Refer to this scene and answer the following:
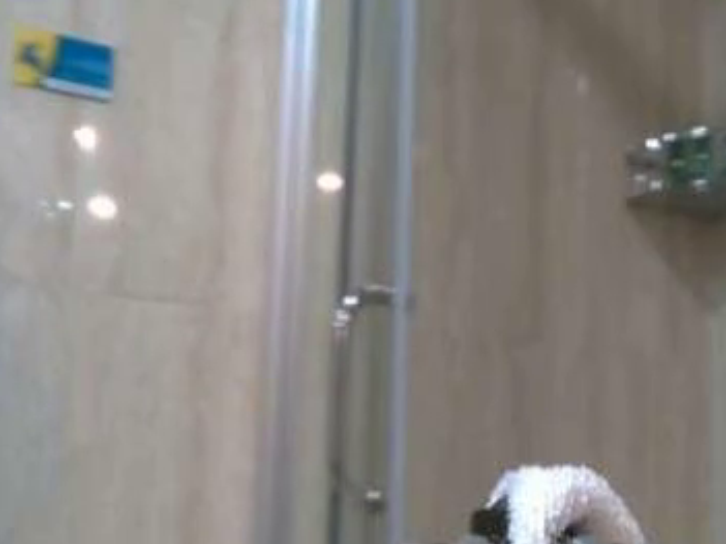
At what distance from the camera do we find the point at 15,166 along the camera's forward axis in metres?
1.00

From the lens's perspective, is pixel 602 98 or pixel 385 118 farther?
pixel 602 98

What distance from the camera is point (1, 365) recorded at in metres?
0.96

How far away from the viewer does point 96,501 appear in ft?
3.13

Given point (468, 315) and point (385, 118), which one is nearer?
point (385, 118)

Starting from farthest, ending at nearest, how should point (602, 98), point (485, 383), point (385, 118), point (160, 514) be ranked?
point (602, 98) > point (485, 383) > point (160, 514) > point (385, 118)

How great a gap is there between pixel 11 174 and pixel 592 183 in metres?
0.92

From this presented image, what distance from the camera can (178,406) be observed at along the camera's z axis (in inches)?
39.20

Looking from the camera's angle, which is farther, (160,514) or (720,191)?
(720,191)

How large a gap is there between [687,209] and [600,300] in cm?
25.8

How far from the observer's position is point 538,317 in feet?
3.78

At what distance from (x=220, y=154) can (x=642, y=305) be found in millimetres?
776

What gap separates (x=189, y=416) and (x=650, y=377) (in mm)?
809

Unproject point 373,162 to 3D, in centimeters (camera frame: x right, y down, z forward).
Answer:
(1.4, -8.1, 67.8)

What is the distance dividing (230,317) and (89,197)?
223mm

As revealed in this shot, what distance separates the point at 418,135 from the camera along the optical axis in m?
1.11

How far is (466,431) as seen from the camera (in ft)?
3.58

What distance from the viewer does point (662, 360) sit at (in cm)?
121.2

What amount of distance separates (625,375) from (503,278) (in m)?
0.28

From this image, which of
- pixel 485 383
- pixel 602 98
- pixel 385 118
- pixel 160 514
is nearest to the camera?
pixel 385 118

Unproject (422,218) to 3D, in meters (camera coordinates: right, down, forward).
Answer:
(0.098, -0.063, 1.059)

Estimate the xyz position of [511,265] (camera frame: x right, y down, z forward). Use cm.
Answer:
(26.2, -0.8, 114.7)

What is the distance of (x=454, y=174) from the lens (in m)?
1.14
